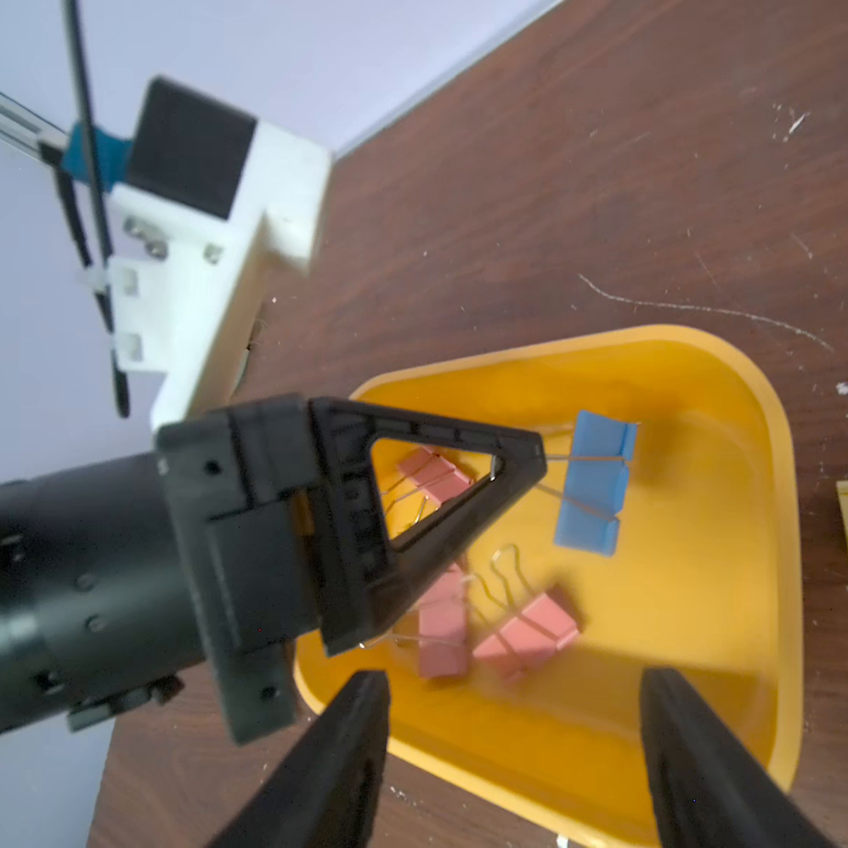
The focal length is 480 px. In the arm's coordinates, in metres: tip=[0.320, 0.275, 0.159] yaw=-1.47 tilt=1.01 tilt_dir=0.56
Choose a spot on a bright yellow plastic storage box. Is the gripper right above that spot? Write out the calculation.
Bright yellow plastic storage box: at (691, 602)
Spot straight below the gripper: (684, 672)
Offset right in the image ≈ 0.007 m
Offset up in the image ≈ 0.026 m
Image right, in the arm's axes = (cos(yaw), sin(yaw)) = (cos(-1.47), sin(-1.47)) = (0.101, -0.995)
Image up, in the arm's axes = (-sin(yaw), cos(yaw)) = (0.995, 0.101)
Move = offset right × image right + offset up × image up = 0.007 × (0.101, -0.995) + 0.026 × (0.995, 0.101) = (0.027, -0.004) m
Goal = tip + move = (0.320, 0.275) + (0.027, -0.004) = (0.347, 0.271) m
Length of the move = √(0.027² + (-0.004)²) = 0.027 m
Lined up (within 0.02 m)? 0.027 ≥ 0.02, so no
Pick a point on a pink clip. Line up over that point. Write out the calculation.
Pink clip: at (540, 628)
Spot straight below the gripper: (684, 672)
Offset right in the image ≈ -0.063 m
Offset up in the image ≈ 0.016 m
Image right, in the arm's axes = (cos(yaw), sin(yaw)) = (cos(-1.47), sin(-1.47)) = (0.101, -0.995)
Image up, in the arm's axes = (-sin(yaw), cos(yaw)) = (0.995, 0.101)
Move = offset right × image right + offset up × image up = -0.063 × (0.101, -0.995) + 0.016 × (0.995, 0.101) = (0.010, 0.064) m
Goal = tip + move = (0.320, 0.275) + (0.010, 0.064) = (0.330, 0.339) m
Length of the move = √(0.010² + 0.064²) = 0.065 m
Lined up to begin with (within 0.02 m)? 0.065 ≥ 0.02, so no
